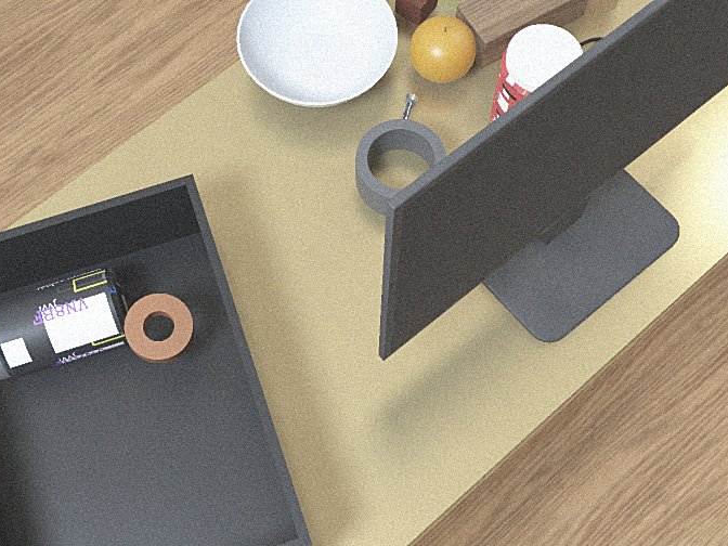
<question>Distance of the bowl seen at (316, 48) from the lens in m?</question>
<answer>1.31</answer>
<question>Could you check if the spot at (298, 76) is closer to the camera than 3 meters? True or false?</question>
<answer>True</answer>
<question>Tell me how far into the scene the jar seen at (53, 324) sits, measured from the camera. Measure in m.</question>
<answer>1.09</answer>
<question>Which one's further back, the monitor seen at (562, 170) or the spot at (280, 430)?</question>
<answer>spot at (280, 430)</answer>
<question>which one closer to camera, the spot at (442, 37) or the spot at (441, 527)?</question>
<answer>spot at (442, 37)</answer>
<question>How much distance separates the camera from the spot at (479, 297) in m?</question>
<answer>1.19</answer>
<question>Which is closest to the camera between the spot at (495, 102) and the spot at (672, 497)?</question>
<answer>spot at (495, 102)</answer>
